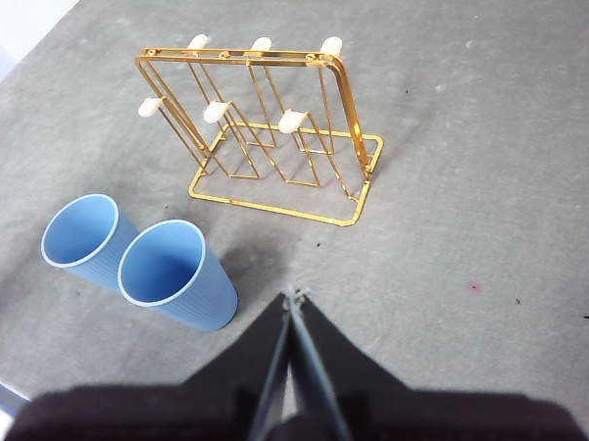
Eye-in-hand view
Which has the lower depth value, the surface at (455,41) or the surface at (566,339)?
surface at (566,339)
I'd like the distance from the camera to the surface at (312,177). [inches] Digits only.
20.6
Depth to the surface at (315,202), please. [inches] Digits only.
19.9
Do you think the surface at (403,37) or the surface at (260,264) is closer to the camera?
surface at (260,264)
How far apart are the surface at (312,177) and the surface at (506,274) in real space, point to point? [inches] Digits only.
9.2
